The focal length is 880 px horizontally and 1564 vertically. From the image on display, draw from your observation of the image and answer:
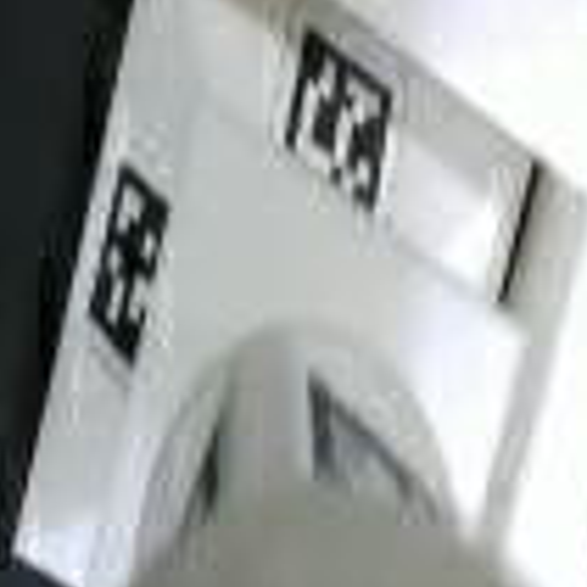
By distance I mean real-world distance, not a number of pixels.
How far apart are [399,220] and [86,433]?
6.8 cm

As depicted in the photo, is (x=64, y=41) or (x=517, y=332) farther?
(x=64, y=41)

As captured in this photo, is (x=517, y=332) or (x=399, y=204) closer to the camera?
(x=517, y=332)

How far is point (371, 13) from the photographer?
0.160 metres

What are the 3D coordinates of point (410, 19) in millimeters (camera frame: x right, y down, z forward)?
(22, -28, 161)

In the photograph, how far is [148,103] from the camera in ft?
0.575

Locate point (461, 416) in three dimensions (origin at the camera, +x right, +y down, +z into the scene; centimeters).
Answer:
(2.6, 1.1, 13.6)

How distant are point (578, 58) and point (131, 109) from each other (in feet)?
0.287

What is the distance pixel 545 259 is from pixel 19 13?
0.373 ft

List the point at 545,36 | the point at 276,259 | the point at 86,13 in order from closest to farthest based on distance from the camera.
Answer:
the point at 276,259 → the point at 545,36 → the point at 86,13

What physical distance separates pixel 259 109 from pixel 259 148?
0.042 meters

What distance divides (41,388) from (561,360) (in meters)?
0.110

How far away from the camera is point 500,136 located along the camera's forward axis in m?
0.182

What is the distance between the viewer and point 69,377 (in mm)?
184

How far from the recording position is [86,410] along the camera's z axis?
18.2 cm

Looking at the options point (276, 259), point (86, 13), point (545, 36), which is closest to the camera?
point (276, 259)

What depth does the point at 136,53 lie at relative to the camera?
0.177m

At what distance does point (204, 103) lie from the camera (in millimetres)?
128

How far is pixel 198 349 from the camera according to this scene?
5.21 inches

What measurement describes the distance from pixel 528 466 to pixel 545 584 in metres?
0.015

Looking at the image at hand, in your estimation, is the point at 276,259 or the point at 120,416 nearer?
the point at 276,259

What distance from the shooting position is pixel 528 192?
191mm

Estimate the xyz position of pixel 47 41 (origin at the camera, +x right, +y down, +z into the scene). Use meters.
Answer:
(-0.052, -0.030, 0.186)
